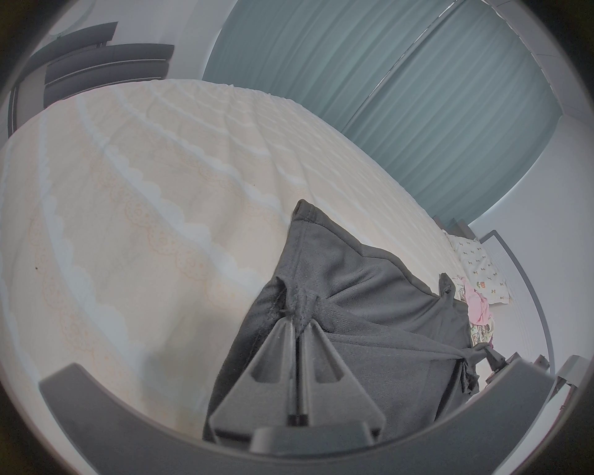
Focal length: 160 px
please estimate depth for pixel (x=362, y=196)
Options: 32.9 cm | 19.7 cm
32.9 cm
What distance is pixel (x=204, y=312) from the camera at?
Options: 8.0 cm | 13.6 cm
8.0 cm
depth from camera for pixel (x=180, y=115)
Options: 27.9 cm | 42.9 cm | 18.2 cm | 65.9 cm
18.2 cm
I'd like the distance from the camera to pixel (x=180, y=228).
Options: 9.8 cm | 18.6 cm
9.8 cm
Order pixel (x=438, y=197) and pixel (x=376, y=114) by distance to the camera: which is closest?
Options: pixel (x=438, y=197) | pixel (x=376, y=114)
pixel (x=376, y=114)
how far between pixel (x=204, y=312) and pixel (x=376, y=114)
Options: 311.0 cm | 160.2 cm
160.2 cm
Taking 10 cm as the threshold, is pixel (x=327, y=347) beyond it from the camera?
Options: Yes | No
No
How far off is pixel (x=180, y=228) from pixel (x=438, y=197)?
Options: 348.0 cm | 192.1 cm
192.1 cm
